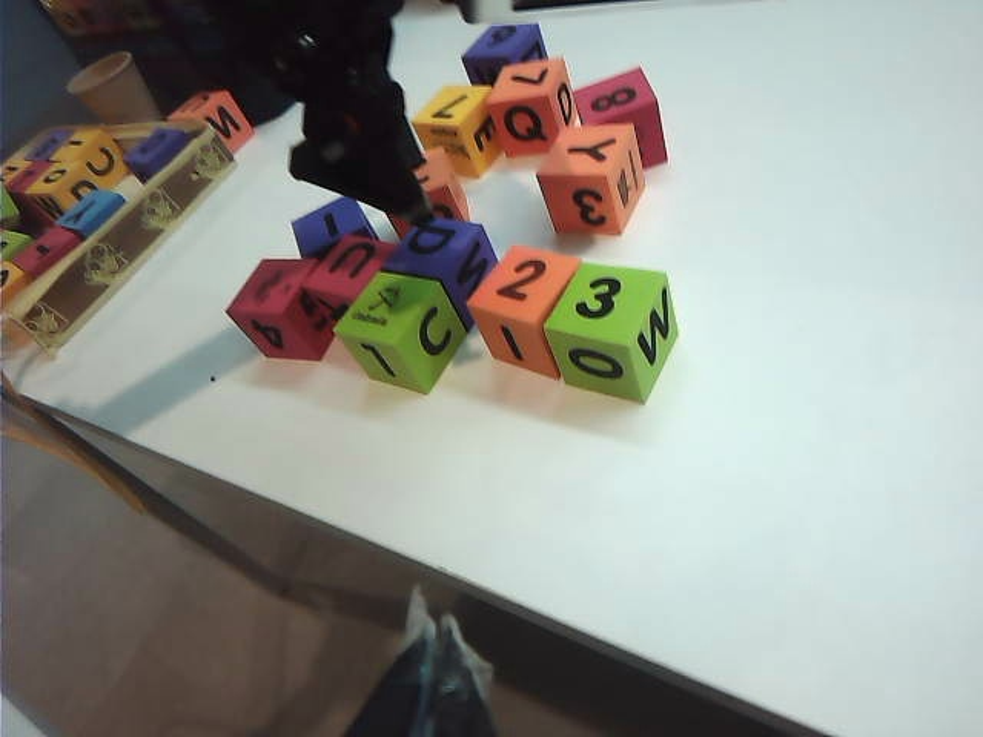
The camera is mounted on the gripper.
A cursor meant for the yellow block at [455, 123] was placed on the lime-green cube at [612, 329] by mistake. Which direction, as seen in this photo, corrects it: right or left?
=> Left
Reading the image line by line, starting at the top like a page of text, which of the lime-green cube at [612, 329] or the purple block at [503, 45] comes later?
=> The lime-green cube
Suppose someone insists the lime-green cube at [612, 329] is not closer to the camera than the purple block at [503, 45]. Are they wrong or right?
=> Wrong
In top-left-origin pixel coordinates, would checking whether the y of the lime-green cube at [612, 329] exceeds the y of the purple block at [503, 45] return true?
=> Yes
If the photo were cut along a vertical line running between the lime-green cube at [612, 329] and the yellow block at [455, 123], which piece would hold the yellow block at [455, 123], the right or left one?
=> Left
